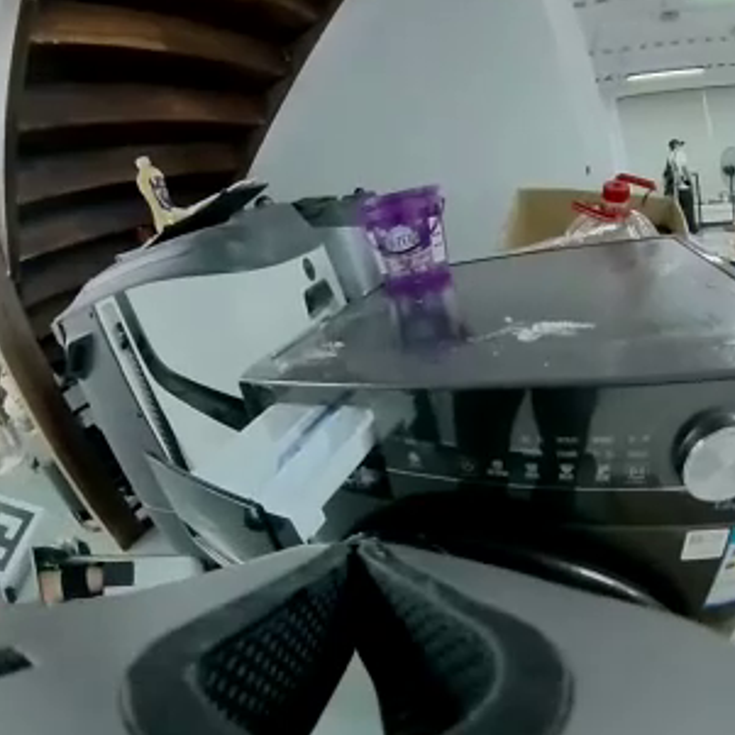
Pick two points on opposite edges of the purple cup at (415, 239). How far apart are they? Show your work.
True size ≈ 13.2 cm
Endpoints: (373, 241), (443, 238)
Size in the image = √((443 - 373)² + (241 - 238)²) = 70 px
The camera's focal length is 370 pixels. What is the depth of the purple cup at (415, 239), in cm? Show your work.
Depth = focal length × true size / size in the image = 370 × 13.2 / 70 = 69.8 cm
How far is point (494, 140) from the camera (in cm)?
135.4
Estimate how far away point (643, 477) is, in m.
0.24
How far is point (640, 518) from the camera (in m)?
0.25
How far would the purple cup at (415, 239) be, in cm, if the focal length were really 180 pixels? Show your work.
Depth = focal length × true size / size in the image = 180 × 13.2 / 70 = 33.9 cm
